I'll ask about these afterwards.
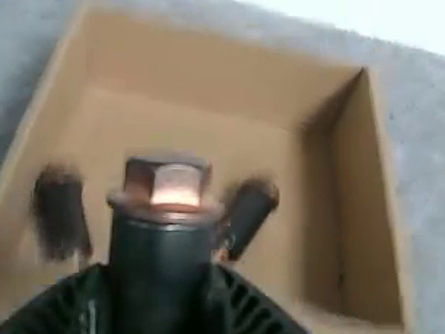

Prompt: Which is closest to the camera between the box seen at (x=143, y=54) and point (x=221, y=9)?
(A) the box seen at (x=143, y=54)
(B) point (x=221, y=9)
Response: A

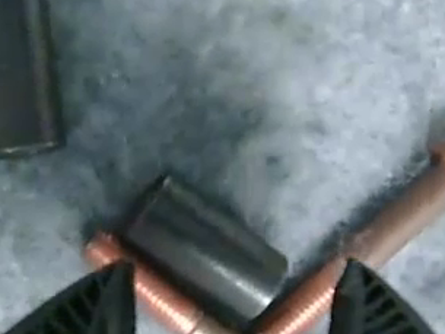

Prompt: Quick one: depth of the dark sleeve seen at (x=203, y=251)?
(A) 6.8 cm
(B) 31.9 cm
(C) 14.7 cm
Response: C

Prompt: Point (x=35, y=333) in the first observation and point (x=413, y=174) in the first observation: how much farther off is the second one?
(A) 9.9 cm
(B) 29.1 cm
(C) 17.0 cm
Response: B

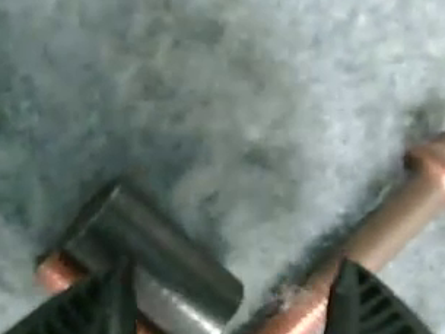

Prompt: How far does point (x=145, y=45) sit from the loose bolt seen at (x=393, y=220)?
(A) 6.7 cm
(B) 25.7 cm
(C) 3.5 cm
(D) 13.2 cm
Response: A

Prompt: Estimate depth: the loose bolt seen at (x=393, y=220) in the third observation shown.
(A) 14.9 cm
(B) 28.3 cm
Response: A

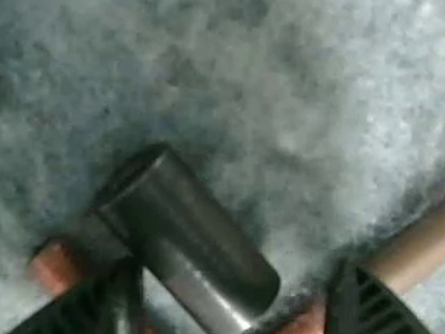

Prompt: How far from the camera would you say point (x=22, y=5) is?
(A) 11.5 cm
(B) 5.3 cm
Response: A

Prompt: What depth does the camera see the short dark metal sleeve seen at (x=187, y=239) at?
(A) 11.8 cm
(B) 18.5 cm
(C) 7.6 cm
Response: A

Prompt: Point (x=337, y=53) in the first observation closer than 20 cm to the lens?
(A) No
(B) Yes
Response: A

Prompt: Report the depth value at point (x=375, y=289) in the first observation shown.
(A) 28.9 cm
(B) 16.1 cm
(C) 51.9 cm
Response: A

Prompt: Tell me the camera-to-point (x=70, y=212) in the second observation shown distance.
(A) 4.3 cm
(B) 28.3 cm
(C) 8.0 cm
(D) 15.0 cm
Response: D

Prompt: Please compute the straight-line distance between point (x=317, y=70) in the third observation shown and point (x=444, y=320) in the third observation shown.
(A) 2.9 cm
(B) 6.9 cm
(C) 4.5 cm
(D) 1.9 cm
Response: B

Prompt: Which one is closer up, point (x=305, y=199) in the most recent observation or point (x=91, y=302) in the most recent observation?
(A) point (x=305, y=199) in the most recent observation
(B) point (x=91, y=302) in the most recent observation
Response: B

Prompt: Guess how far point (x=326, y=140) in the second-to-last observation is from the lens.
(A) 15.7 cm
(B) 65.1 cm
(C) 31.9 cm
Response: A

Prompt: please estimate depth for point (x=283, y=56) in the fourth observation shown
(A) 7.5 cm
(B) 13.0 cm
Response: B

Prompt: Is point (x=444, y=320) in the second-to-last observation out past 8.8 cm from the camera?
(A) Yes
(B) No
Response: A

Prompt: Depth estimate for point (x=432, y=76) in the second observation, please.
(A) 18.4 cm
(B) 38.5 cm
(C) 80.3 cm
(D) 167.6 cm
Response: A

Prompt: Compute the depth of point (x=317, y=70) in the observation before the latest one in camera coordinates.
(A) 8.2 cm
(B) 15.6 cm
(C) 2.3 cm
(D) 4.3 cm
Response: B

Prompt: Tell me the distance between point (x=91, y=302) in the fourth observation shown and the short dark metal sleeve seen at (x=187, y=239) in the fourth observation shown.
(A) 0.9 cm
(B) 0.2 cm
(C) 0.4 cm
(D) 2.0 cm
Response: D

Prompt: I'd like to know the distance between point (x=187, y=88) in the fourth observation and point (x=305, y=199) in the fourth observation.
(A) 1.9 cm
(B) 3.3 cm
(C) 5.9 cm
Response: B

